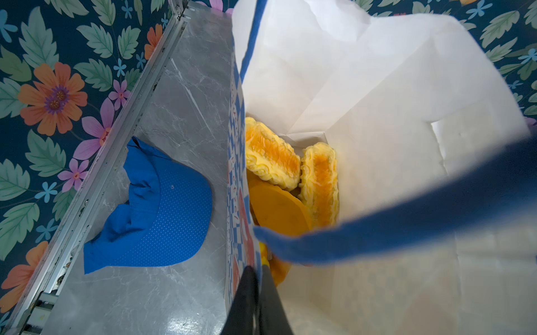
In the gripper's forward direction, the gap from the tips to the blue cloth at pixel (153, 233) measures 16.2 cm.
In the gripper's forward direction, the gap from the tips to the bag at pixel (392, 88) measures 13.1 cm.
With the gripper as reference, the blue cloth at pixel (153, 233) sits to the left.
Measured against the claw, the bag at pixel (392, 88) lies right.
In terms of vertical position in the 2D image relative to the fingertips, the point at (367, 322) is further down.
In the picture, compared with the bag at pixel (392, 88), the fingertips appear lower.
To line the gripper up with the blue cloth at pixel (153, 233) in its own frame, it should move 16.2 cm to the left and 12.9 cm down.
